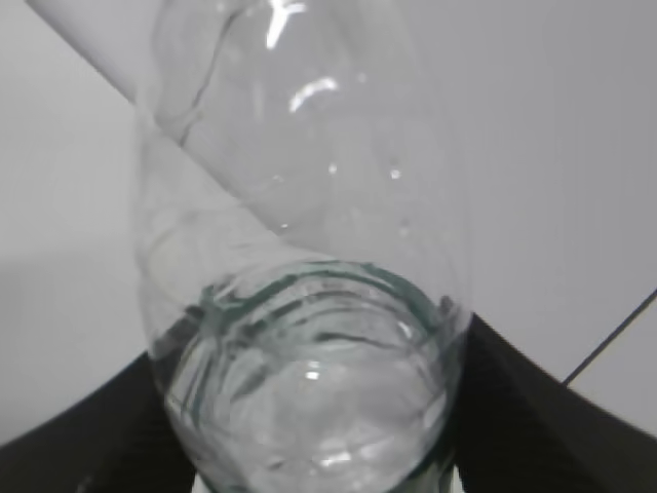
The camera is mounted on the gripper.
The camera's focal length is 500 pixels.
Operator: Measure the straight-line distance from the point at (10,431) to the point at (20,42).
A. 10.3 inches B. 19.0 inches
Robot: B.
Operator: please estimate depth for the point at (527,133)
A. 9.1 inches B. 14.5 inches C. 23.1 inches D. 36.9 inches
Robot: B.
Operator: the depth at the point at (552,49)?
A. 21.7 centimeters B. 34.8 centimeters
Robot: B.
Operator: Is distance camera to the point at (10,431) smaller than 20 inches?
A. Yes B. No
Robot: A.
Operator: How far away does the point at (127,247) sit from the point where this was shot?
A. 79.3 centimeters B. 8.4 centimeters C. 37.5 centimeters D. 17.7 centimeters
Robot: C.
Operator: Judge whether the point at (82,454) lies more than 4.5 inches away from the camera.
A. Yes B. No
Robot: B.
